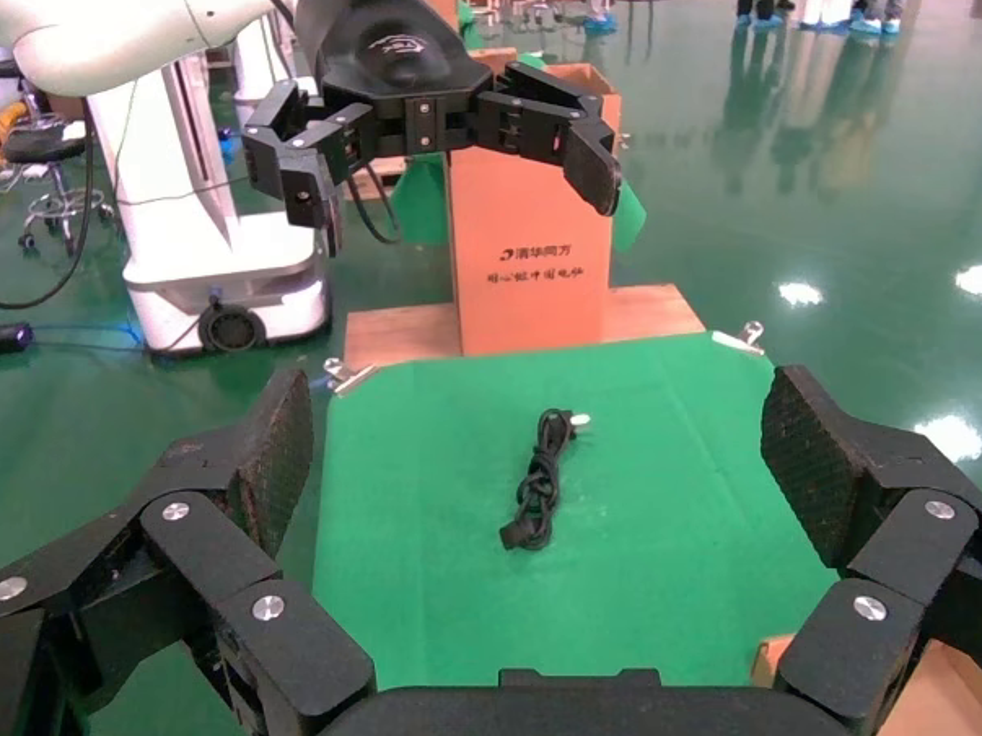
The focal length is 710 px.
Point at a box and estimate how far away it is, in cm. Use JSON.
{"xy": [528, 233], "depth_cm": 169.8}
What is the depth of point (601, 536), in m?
0.710
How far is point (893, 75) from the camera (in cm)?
397.9
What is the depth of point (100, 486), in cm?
178.0
